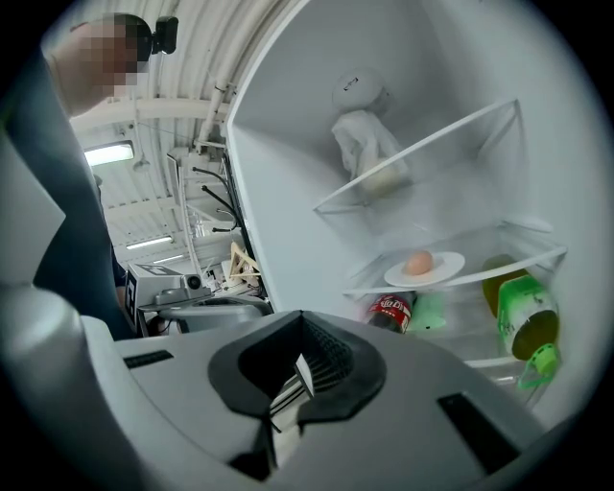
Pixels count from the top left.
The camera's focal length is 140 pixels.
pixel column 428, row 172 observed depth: 330 mm.
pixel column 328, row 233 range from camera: 334 mm.
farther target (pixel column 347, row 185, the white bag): The white bag.
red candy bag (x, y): Not visible.
